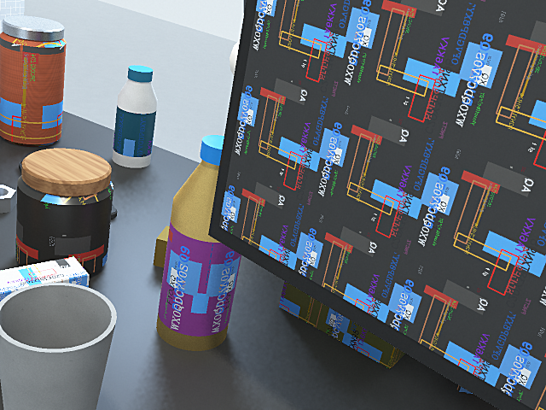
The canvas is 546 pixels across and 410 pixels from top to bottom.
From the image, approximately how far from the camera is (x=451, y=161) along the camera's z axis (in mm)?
336

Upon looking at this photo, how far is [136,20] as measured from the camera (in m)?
5.573

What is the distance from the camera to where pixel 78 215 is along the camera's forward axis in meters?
0.572

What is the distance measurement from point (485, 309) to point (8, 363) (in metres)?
0.260

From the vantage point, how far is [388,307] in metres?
0.381

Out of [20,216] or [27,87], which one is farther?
[27,87]

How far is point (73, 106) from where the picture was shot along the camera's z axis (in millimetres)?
3384

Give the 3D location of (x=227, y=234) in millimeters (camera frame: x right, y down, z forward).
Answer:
(-31, 20, 452)

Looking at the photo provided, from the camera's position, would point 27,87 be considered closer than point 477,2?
No

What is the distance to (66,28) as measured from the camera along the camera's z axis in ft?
15.911

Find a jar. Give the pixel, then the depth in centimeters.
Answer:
[64,208], 56.4 centimeters

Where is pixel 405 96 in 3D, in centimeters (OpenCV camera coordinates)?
(6.9, -5.6, 34.5)

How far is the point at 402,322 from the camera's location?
37.7 centimetres

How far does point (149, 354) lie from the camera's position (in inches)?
20.93

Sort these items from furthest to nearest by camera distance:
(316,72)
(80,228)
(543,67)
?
(80,228) > (316,72) > (543,67)

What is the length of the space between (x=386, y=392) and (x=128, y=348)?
0.699ft

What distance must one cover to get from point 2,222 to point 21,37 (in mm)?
248

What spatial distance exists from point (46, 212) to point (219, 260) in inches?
6.46
